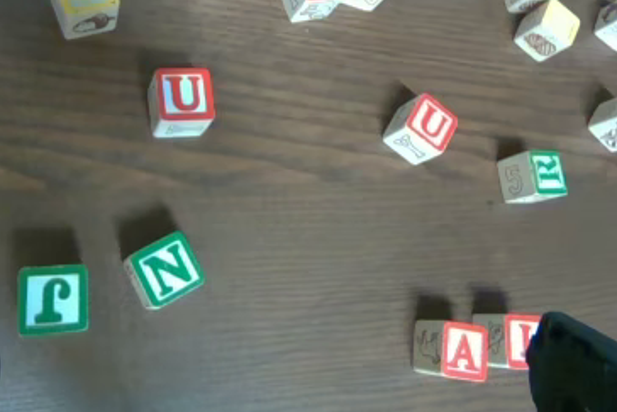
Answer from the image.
* **the red-edged block at pixel [463, 334] depth value:** 31.4cm
* **true width of the cube at pixel [53, 285]:** 2.9cm
* **the red-edged block at pixel [463, 334] to the cube at pixel [53, 285] dist:** 22.5cm
